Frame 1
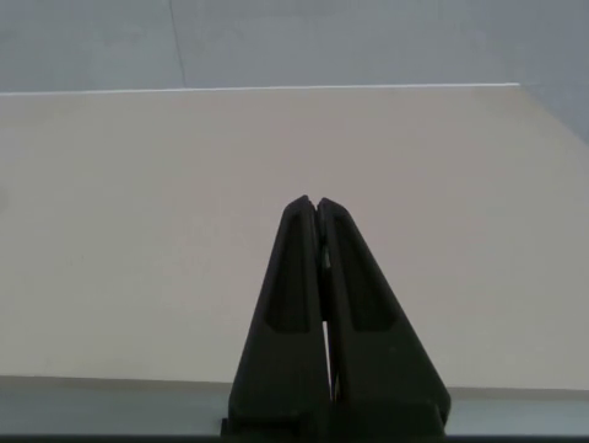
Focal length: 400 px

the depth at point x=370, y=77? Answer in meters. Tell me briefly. Somewhere near 0.728 m.
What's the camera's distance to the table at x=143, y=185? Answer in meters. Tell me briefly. Depth: 0.453 m.
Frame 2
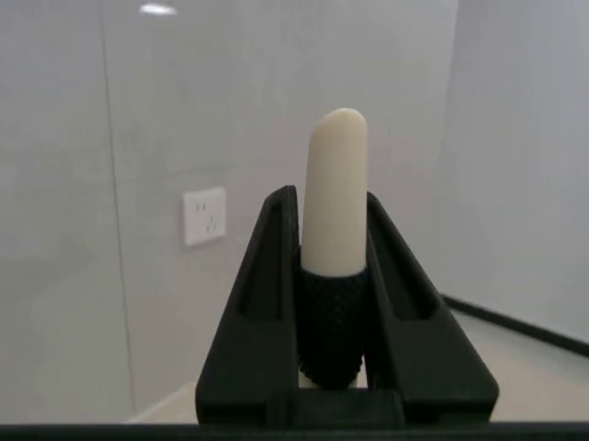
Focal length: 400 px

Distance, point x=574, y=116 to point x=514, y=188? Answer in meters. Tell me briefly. Looks like 0.239 m.
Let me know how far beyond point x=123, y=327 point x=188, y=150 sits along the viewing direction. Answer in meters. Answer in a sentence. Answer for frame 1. Point x=188, y=150 is farther by 0.176 m.
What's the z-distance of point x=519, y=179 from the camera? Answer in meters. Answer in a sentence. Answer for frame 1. Point x=519, y=179 sits about 0.452 m away.
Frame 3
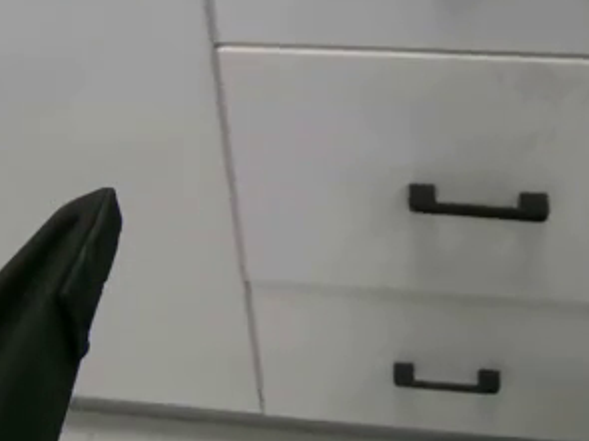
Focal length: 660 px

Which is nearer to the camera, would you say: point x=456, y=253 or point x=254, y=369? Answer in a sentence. Point x=456, y=253 is closer to the camera.
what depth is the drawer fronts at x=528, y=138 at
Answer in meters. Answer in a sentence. The depth is 0.457 m.
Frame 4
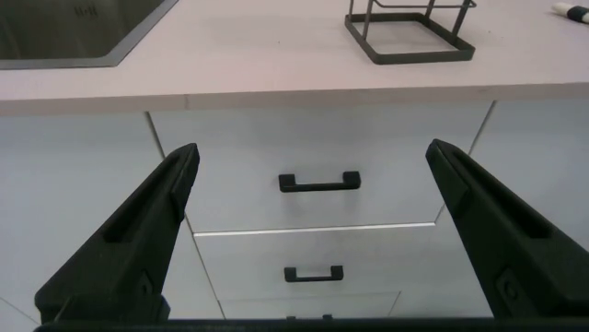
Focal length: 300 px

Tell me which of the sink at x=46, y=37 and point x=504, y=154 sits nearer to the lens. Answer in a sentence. That's point x=504, y=154.
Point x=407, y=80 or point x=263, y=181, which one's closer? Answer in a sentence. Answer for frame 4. Point x=407, y=80 is the nearer one.
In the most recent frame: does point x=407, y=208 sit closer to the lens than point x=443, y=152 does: No
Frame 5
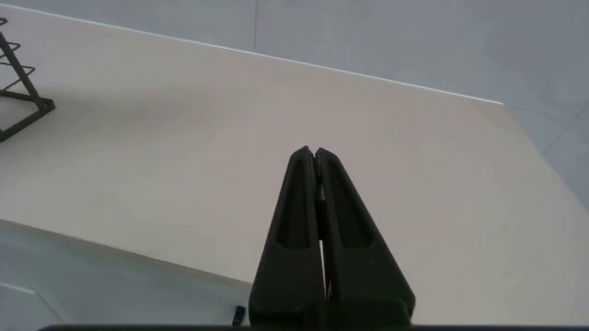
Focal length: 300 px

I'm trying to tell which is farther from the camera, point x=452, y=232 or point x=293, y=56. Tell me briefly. point x=293, y=56
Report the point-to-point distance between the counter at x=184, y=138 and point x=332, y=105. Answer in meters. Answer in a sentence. They're about 0.247 m apart.
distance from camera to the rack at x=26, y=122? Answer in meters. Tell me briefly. 0.413 m.
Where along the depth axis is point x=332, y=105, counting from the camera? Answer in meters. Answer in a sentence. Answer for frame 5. Its depth is about 0.514 m.
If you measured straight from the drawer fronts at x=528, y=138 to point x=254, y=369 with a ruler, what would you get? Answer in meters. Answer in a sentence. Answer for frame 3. It's about 0.373 m.
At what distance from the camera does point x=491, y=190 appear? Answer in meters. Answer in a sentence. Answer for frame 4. The camera is 0.096 m from point x=491, y=190.
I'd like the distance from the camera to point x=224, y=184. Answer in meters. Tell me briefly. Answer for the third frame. About 0.528 m from the camera.
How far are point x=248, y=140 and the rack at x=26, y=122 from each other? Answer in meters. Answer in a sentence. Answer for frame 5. That's roughly 0.302 m.
